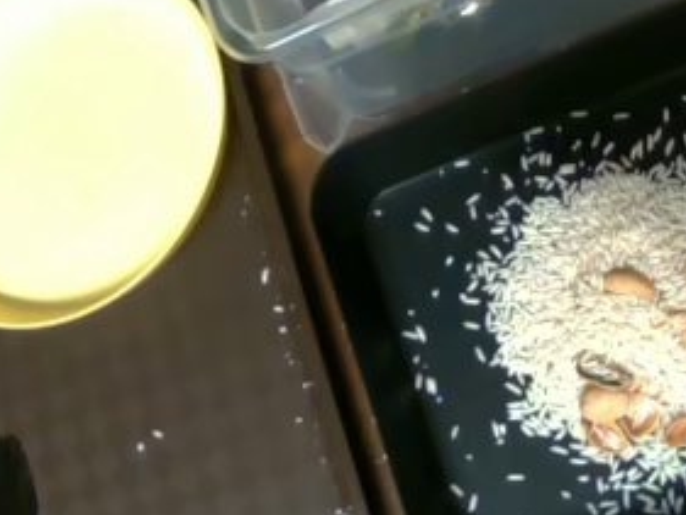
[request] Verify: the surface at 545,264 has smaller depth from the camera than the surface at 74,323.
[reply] Yes
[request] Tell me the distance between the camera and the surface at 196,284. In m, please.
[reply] Depth: 0.363m.
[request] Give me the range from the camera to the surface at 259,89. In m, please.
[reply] I'd say 0.371m.
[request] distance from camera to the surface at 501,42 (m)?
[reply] About 0.328m.
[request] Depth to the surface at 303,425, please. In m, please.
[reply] It's about 0.336m away.
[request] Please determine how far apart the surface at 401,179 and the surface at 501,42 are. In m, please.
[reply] Straight line: 0.072m.
